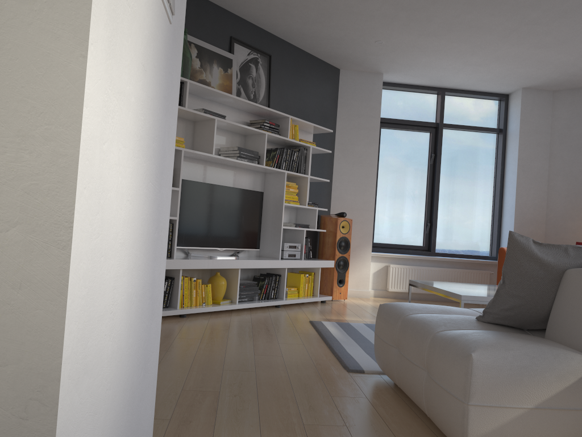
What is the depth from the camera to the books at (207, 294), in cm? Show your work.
Opposite edges: (206, 284), (207, 305)
True size across the line of sight: about 19.7 cm
Size in pixels = sqrt((207 - 206)^2 + (305 - 284)^2) = 21 px
Focal length: about 500 px
Distance from the camera = focal length * true size / size in pixels = 500 * 19.7 / 21 = 469.0 cm
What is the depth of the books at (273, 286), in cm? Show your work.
Opposite edges: (273, 273), (273, 298)
True size across the line of sight: about 27.0 cm
Size in pixels = 298 - 273 = 25 px
Distance from the camera = focal length * true size / size in pixels = 500 * 27.0 / 25 = 540.0 cm
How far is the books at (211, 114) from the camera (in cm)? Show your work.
Opposite edges: (195, 108), (225, 118)
True size across the line of sight: about 29.8 cm
Size in pixels = sqrt((225 - 195)^2 + (118 - 108)^2) = 32 px
Distance from the camera = focal length * true size / size in pixels = 500 * 29.8 / 32 = 465.6 cm
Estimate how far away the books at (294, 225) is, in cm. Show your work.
Opposite edges: (282, 224), (309, 226)
True size across the line of sight: about 30.9 cm
Size in pixels = sqrt((309 - 282)^2 + (226 - 224)^2) = 27 px
Distance from the camera = focal length * true size / size in pixels = 500 * 30.9 / 27 = 572.2 cm
